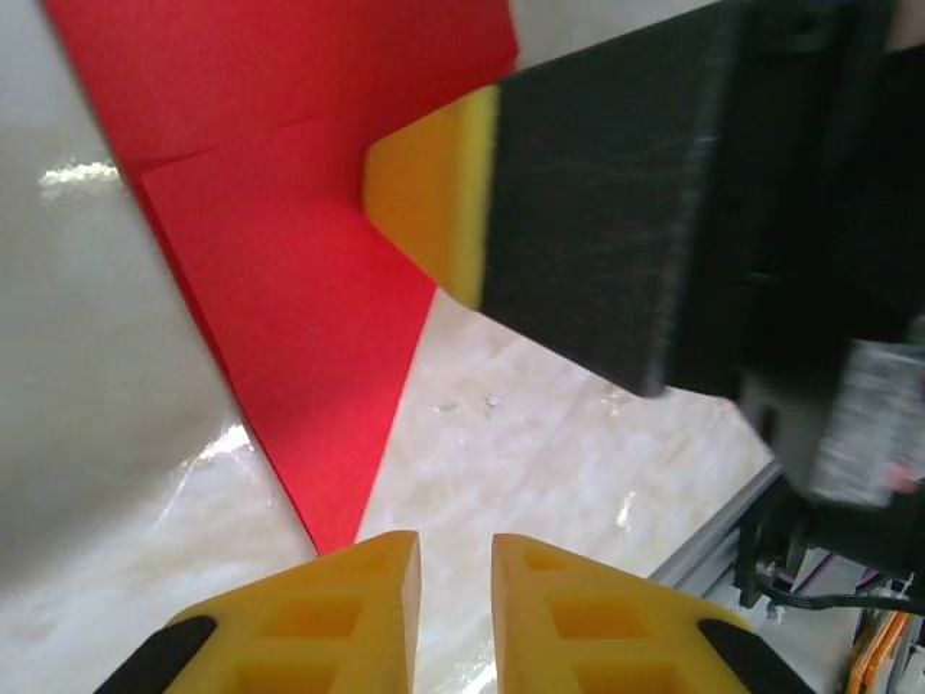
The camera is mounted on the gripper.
how much do we translate the arm in the plane perpendicular to the gripper's axis to target the red paper sheet at (x=310, y=310)
A) right 3.1cm, down 2.8cm B) left 3.1cm, up 2.8cm C) right 3.1cm, up 2.8cm D) left 3.1cm, down 2.8cm
=> B)
How much more must the gripper move forward for its fingers to be level with the red paper sheet at (x=310, y=310)?
A) 4.0cm B) 2.3cm
=> A)
